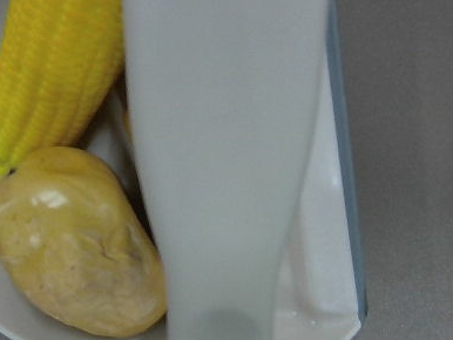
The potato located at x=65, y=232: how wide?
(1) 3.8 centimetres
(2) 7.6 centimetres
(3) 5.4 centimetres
3
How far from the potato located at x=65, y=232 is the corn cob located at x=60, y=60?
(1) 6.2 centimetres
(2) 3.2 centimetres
1
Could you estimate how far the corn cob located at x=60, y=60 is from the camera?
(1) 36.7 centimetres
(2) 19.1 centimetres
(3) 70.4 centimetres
2
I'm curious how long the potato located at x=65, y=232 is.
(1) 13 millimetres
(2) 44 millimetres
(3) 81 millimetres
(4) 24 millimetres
3
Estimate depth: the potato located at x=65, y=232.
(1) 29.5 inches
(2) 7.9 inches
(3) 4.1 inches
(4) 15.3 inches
2
